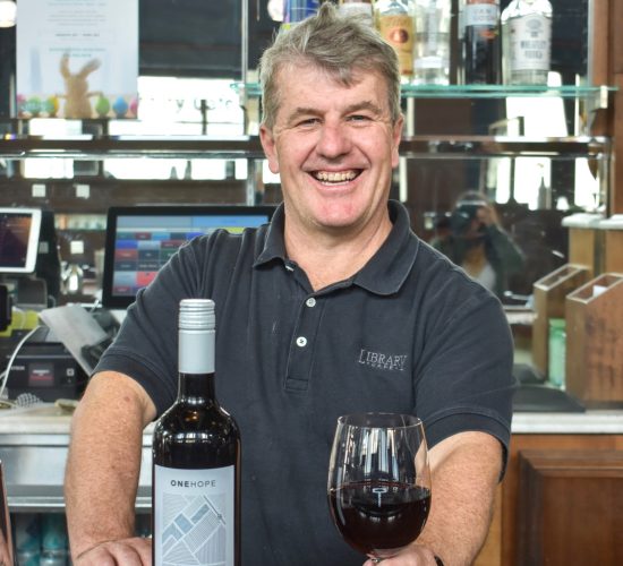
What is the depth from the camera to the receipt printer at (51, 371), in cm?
244.7
